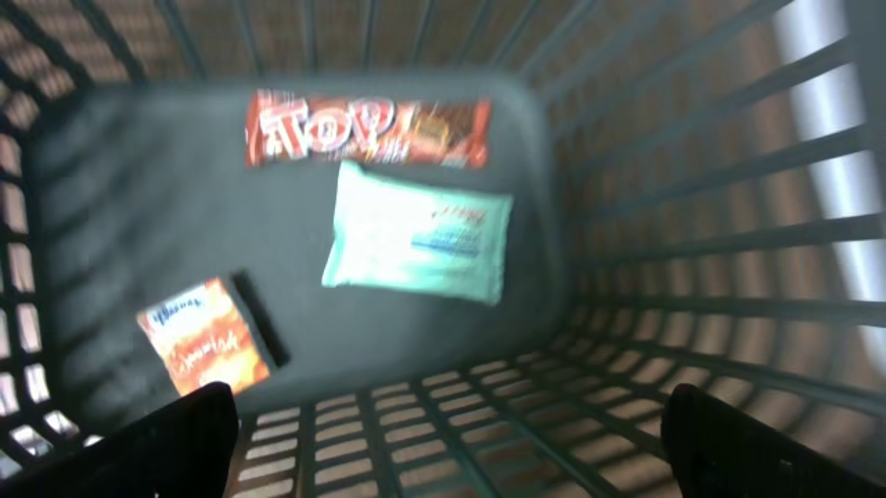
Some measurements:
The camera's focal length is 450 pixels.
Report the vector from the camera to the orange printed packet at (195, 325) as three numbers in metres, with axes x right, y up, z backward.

-0.154, -0.046, -0.274

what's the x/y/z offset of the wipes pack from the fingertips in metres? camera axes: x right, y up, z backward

-0.017, 0.045, -0.221

